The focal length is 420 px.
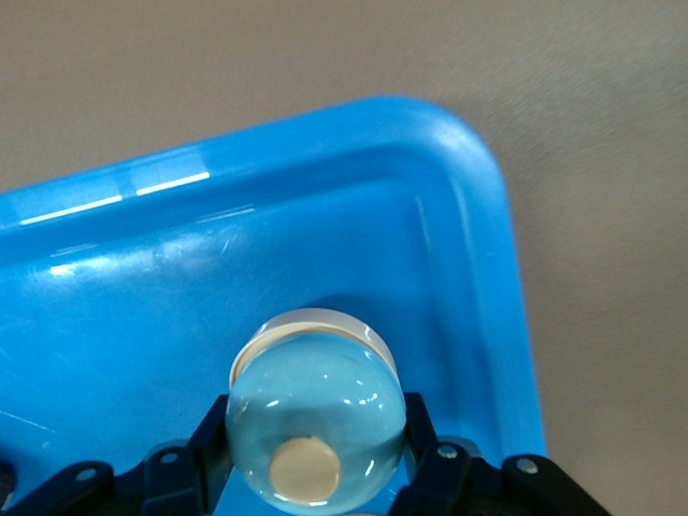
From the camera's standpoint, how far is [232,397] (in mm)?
132

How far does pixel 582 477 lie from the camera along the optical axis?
0.169m

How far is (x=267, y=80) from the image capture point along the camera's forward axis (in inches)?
6.05

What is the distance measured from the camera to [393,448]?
0.127m

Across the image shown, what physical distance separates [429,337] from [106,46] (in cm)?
16.7

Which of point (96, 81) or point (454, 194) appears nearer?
point (454, 194)

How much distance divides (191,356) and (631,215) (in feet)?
0.589

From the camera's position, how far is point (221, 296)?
0.556ft

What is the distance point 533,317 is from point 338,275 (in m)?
0.077

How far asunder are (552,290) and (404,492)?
10.0 centimetres

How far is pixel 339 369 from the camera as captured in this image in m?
0.125

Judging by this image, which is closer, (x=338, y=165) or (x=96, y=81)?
(x=338, y=165)

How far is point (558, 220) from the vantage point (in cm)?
15.1

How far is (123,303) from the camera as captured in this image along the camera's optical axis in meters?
0.176

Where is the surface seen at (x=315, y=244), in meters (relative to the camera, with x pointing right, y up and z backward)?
(-0.012, 0.006, -0.160)

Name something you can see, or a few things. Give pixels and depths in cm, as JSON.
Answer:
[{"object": "blue bell", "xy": [314, 423], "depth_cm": 12.1}]

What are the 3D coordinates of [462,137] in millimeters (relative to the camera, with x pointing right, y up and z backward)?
(33, 35, -118)

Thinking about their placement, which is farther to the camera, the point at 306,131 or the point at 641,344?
the point at 641,344
